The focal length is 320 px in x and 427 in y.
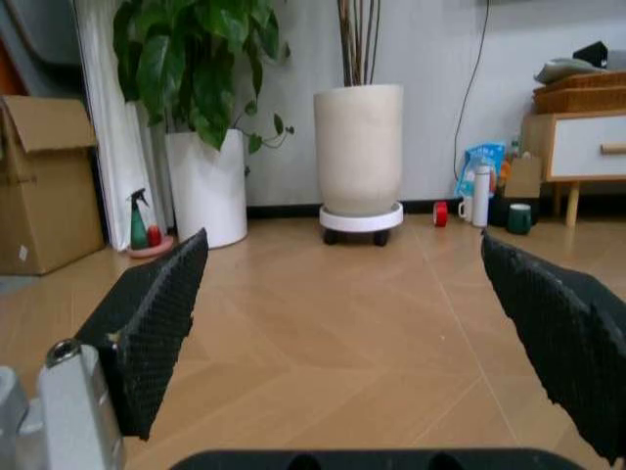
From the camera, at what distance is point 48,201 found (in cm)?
135.0

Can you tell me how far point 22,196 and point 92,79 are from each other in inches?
19.11

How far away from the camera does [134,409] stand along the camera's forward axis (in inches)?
2.84

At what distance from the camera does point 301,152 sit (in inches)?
73.63

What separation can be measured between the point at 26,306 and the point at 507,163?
6.824 ft

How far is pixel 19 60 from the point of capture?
59.33 inches

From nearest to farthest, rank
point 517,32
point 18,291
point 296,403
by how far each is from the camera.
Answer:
point 296,403 → point 18,291 → point 517,32

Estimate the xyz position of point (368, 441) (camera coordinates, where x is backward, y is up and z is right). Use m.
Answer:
(-0.543, -0.264, 0.098)

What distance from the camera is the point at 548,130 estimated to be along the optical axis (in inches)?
55.32

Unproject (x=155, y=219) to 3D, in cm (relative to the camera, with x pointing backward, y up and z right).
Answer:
(-162.9, 6.7, -81.2)

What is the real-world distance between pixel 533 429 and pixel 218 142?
1.254 m

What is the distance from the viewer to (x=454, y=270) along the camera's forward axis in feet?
3.670

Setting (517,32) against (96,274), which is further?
(517,32)

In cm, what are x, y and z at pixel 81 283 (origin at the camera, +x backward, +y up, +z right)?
(-122.9, -13.7, -90.7)

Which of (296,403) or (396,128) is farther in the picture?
(396,128)

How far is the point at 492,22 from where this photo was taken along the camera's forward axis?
160.5 cm

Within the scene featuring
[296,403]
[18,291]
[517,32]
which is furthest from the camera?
[517,32]

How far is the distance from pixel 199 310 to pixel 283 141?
42.98 inches

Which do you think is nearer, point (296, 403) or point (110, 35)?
point (296, 403)

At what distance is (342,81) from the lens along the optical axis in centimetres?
176.8

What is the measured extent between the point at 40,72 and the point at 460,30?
212.4cm

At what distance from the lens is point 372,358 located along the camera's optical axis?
73.3cm

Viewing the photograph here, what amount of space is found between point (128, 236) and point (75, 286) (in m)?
0.364
